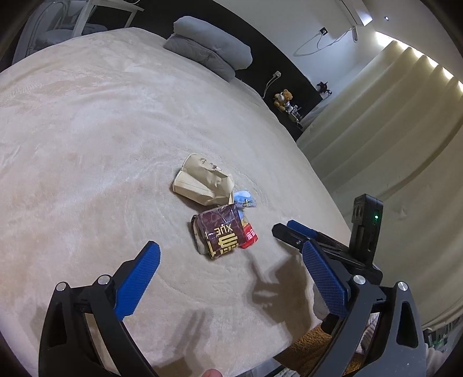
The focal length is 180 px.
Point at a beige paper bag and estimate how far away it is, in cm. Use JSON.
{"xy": [200, 181], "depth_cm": 25.4}
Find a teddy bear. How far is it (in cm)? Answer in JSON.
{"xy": [282, 98], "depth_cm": 182.9}
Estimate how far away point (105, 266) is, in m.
0.122
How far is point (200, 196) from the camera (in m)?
0.249
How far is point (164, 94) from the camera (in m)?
0.383
